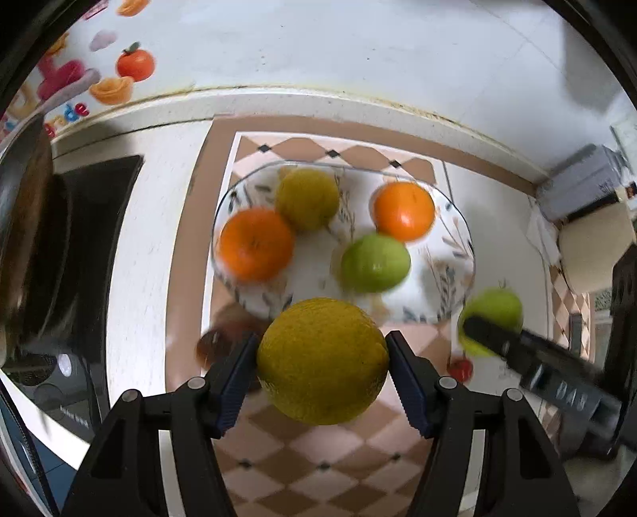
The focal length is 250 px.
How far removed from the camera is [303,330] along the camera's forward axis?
0.09 metres

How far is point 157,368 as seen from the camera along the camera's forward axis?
0.650ft

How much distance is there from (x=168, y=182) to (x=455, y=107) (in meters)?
0.39

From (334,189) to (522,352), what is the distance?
0.19 metres

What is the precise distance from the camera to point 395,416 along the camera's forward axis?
222 mm

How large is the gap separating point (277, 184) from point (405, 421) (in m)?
0.29

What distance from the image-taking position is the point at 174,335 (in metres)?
0.21

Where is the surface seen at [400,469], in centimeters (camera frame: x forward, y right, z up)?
(20.7, 9.6, -24.1)

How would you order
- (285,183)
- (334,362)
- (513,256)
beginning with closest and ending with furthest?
(334,362) < (285,183) < (513,256)

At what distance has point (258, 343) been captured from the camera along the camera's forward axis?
108mm

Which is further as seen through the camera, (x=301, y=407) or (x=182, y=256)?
(x=182, y=256)

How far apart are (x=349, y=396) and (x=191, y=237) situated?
0.22 m

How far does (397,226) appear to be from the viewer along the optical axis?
0.708 ft

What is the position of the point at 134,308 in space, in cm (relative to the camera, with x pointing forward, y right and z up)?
(20.7, -20.3, -4.2)

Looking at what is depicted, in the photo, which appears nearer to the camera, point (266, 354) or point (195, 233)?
point (266, 354)

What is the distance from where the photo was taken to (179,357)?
205 millimetres

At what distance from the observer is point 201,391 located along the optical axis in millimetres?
66
